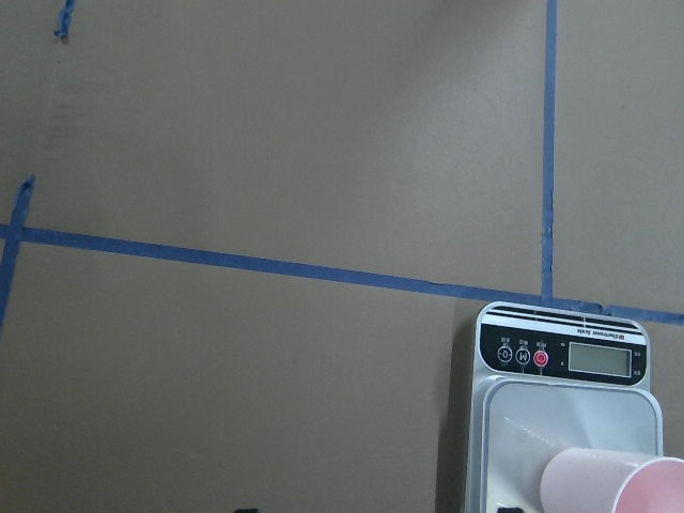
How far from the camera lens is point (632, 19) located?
465 millimetres

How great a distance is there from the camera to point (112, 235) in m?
0.36

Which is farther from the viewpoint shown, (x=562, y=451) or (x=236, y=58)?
(x=236, y=58)

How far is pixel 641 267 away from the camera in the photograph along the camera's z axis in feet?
1.40

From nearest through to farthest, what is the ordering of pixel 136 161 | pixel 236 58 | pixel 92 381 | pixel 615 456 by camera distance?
pixel 615 456, pixel 92 381, pixel 136 161, pixel 236 58

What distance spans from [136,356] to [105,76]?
0.21m

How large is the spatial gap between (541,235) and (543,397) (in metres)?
0.13

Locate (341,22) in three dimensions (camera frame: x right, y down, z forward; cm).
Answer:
(-0.1, -19.6, 41.3)

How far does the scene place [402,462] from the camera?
366 mm

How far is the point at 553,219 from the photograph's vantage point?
419 mm

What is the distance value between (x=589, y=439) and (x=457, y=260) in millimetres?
161

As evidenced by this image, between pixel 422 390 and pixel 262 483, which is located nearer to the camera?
pixel 262 483

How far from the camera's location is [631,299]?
0.42 m

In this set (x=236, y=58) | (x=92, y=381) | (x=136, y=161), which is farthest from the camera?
(x=236, y=58)

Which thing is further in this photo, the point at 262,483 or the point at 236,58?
the point at 236,58

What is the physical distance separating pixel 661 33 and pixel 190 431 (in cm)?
54.1

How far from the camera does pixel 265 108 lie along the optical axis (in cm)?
39.0

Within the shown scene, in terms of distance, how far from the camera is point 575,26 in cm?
45.3

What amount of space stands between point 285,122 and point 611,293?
0.999 ft

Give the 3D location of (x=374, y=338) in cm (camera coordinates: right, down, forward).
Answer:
(2.4, 6.0, 37.7)

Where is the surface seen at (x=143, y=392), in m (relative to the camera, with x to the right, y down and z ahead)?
(-0.137, 0.092, 0.344)

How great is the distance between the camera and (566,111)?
438 millimetres
